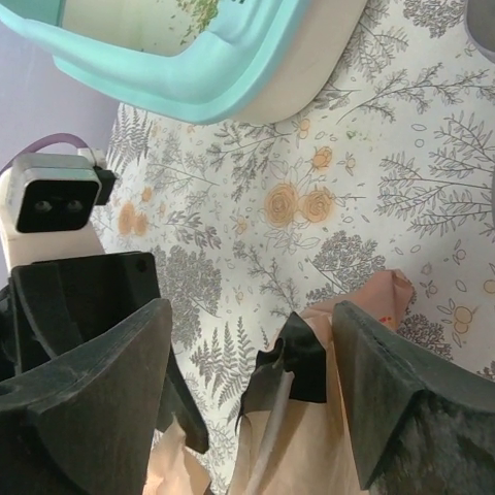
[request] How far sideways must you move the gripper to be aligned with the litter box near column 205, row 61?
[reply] It's 32 mm to the left.
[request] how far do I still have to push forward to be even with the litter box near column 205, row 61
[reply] 211 mm in the pointing direction.
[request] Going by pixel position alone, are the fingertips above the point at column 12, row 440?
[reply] Yes.
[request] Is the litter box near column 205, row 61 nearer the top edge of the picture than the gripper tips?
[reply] Yes.
